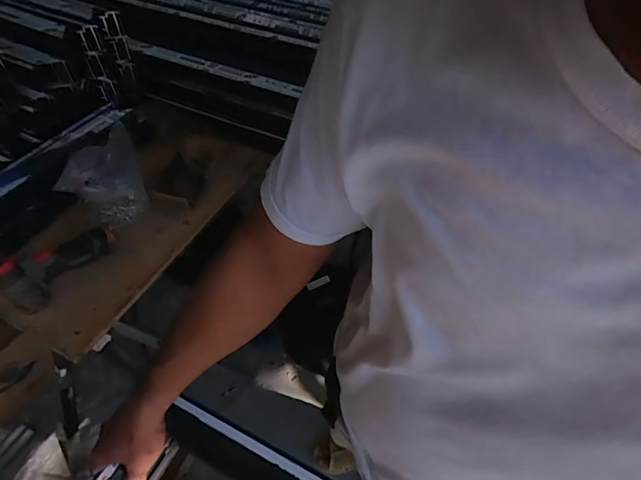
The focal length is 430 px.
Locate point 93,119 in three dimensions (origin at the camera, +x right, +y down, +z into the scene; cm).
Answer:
(-47.9, -25.6, 90.3)

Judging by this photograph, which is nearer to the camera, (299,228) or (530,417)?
(530,417)

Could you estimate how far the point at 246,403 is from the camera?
1275 millimetres

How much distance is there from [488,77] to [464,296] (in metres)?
0.113

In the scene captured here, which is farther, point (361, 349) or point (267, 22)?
point (267, 22)

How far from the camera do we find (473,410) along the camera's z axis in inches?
10.66

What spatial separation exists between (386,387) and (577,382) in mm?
143

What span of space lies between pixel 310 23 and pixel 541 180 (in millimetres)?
994

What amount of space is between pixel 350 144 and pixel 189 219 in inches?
28.07

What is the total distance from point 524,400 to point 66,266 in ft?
2.532

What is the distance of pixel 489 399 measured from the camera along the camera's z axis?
259 mm

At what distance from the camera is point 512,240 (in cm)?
19.7

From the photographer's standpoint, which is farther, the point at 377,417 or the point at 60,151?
the point at 60,151

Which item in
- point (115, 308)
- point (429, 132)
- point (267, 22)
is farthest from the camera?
point (267, 22)

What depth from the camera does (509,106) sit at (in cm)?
18.0

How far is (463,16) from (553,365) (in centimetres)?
17.9

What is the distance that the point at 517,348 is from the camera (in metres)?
0.232

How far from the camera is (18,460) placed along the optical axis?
1.205 m

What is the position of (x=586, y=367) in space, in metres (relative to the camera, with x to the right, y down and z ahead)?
(0.131, 0.062, 0.211)

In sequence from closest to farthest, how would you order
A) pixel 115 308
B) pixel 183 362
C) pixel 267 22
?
pixel 183 362, pixel 115 308, pixel 267 22

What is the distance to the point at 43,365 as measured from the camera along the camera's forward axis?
1235mm

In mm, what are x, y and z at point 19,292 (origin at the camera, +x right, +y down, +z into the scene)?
(-494, 85, 716)

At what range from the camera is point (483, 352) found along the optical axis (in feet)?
0.819
